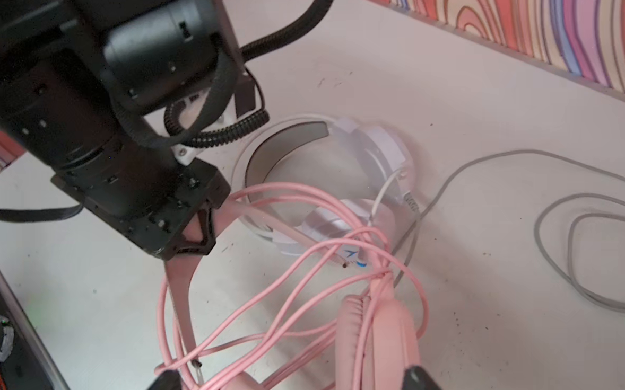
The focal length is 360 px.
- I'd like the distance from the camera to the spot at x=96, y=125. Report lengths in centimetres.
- 17.7 cm
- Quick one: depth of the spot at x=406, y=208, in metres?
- 0.454 m
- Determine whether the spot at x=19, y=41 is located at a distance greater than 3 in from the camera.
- yes
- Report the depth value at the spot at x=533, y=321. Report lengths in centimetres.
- 38.3 cm
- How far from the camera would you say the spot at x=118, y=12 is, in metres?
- 0.136 m
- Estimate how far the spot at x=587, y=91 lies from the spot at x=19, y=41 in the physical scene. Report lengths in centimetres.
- 63.6 cm
